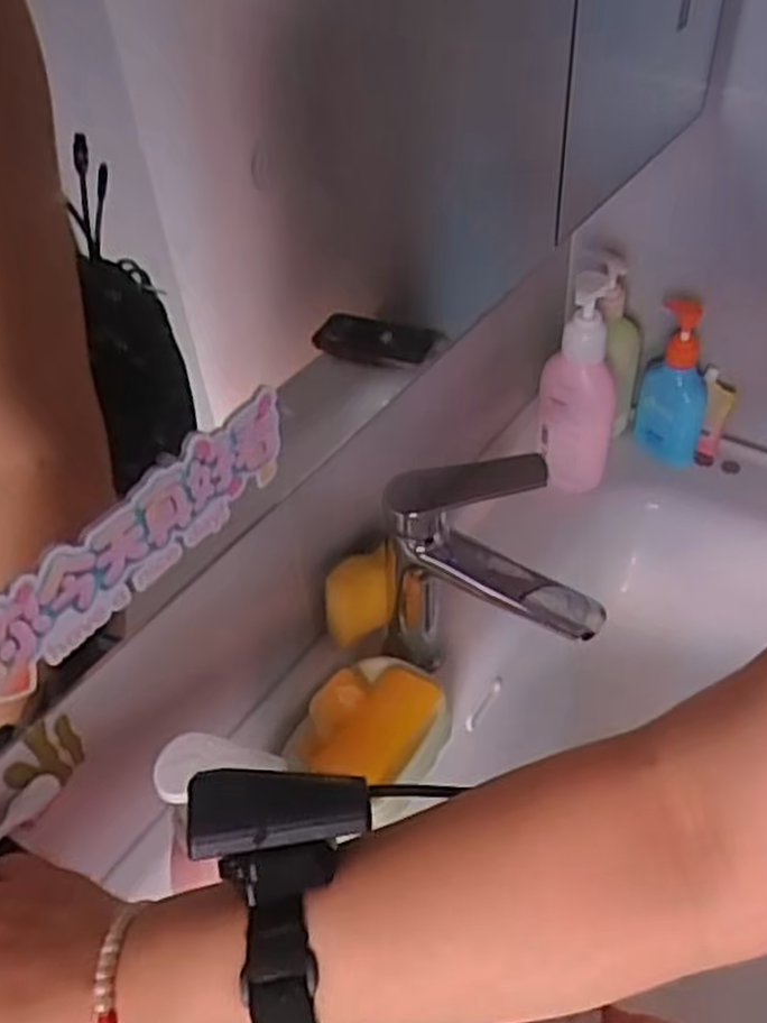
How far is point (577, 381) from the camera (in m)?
0.768
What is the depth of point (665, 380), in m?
0.838
